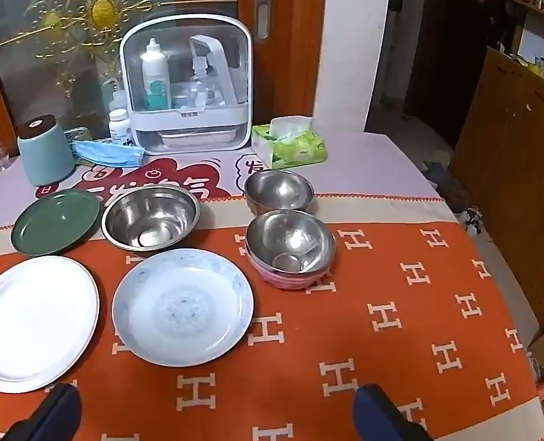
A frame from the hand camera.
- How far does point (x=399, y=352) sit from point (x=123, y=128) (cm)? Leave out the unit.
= 66.9
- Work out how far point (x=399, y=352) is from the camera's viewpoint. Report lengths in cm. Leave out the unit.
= 39.8
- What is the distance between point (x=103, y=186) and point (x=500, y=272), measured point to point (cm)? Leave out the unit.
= 196.3
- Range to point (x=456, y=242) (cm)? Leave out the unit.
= 58.2
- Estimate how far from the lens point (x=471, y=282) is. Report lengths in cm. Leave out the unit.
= 51.2
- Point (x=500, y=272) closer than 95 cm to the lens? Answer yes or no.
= no
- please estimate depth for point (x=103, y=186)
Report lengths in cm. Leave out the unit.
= 60.6
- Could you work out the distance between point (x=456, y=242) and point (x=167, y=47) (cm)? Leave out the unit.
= 67.5
